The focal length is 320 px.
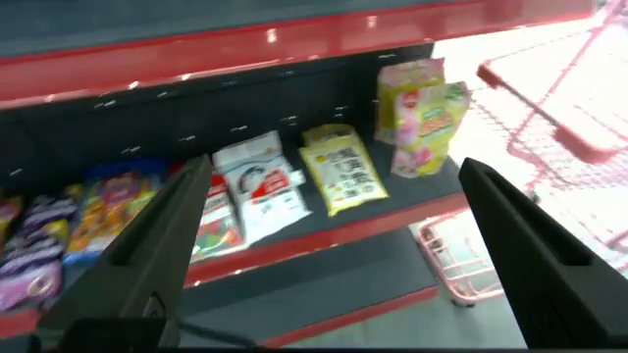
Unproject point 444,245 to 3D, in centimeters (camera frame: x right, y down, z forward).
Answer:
(45.1, 21.0, 108.4)

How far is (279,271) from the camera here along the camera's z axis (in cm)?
99.0

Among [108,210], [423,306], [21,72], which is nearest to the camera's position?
[21,72]

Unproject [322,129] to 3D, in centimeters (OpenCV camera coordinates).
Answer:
(3.2, -13.2, 80.8)

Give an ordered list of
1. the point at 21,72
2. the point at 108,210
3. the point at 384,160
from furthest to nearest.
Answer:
the point at 384,160 > the point at 108,210 > the point at 21,72

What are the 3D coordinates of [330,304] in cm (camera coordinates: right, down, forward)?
(5.9, 34.9, 93.2)

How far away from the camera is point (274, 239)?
2.052ft

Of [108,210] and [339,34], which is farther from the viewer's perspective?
[108,210]

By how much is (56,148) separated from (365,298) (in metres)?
0.84

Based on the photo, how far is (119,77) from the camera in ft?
1.00

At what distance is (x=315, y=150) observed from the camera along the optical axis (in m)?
0.74

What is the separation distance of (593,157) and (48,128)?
3.126 ft

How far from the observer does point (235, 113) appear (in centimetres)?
72.3

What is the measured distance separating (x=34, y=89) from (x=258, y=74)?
0.42 metres

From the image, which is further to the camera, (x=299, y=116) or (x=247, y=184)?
(x=299, y=116)

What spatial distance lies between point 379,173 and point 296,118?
236 millimetres

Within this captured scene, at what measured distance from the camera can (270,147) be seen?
2.364ft

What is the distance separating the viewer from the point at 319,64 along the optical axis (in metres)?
0.69

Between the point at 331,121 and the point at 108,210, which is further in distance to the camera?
the point at 331,121

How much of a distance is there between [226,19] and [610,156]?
0.57m

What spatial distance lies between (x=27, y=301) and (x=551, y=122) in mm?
935

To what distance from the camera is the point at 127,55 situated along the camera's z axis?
11.81 inches

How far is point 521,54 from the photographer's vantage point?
0.74 metres
